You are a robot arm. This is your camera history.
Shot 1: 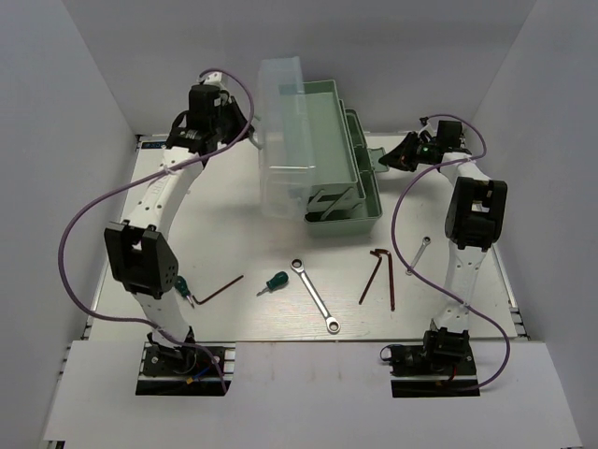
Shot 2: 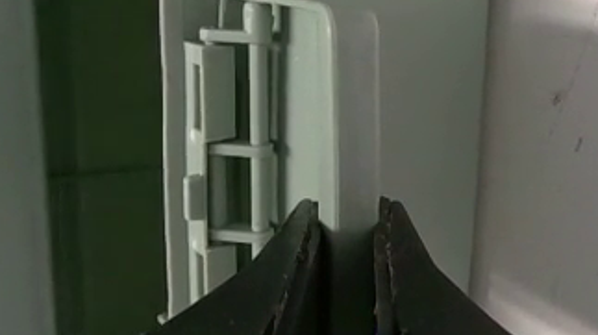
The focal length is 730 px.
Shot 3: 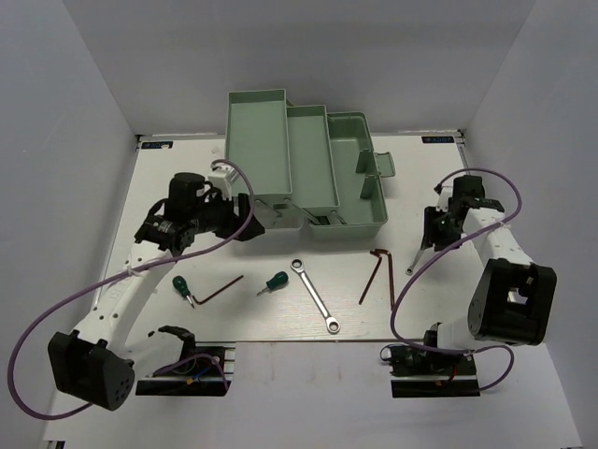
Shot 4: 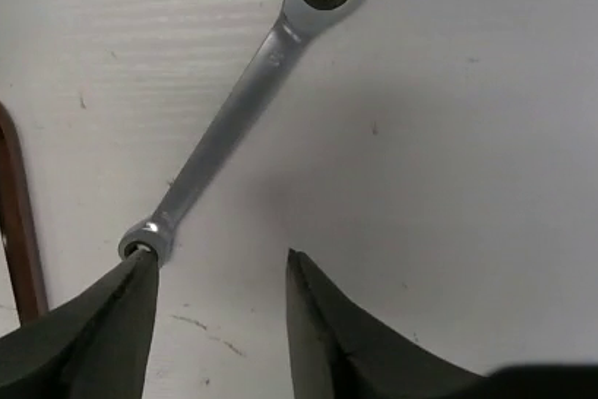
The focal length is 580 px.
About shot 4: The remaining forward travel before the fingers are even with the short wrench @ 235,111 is 6.3 cm.
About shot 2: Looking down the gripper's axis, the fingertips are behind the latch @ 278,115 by 1.8 cm.
